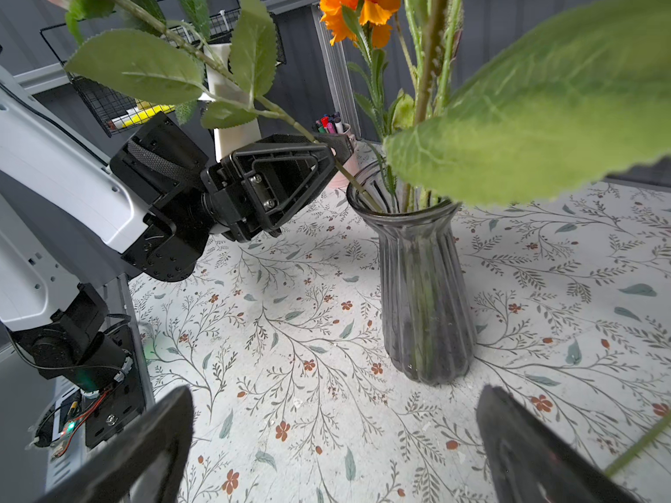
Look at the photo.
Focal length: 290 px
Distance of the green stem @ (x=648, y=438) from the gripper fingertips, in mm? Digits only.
311
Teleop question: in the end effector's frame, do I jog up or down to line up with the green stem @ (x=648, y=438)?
down
